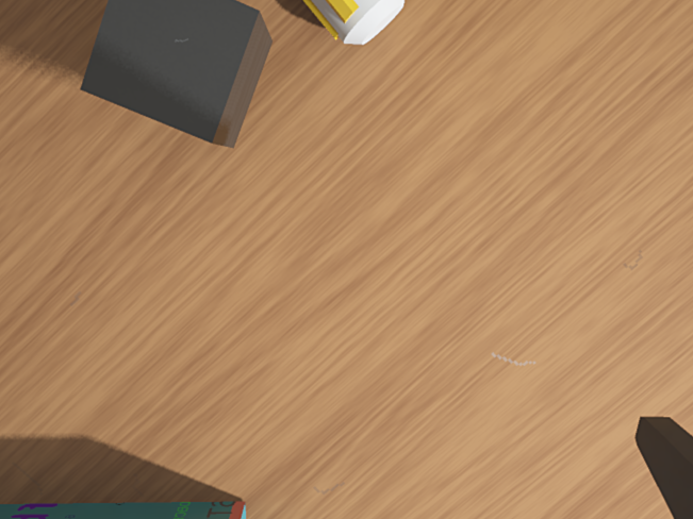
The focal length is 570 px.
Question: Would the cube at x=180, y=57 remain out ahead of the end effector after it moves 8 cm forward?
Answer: no

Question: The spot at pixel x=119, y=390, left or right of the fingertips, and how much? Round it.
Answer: 5 cm to the left

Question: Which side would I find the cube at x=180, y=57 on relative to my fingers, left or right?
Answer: left

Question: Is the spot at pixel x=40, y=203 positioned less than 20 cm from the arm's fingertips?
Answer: yes

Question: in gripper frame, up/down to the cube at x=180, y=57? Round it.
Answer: 5 cm up

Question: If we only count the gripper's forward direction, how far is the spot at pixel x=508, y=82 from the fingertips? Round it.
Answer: 8 cm

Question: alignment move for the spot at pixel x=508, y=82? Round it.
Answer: 5 cm to the right, 4 cm up

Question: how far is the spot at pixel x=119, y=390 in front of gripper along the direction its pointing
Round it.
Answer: 6 cm

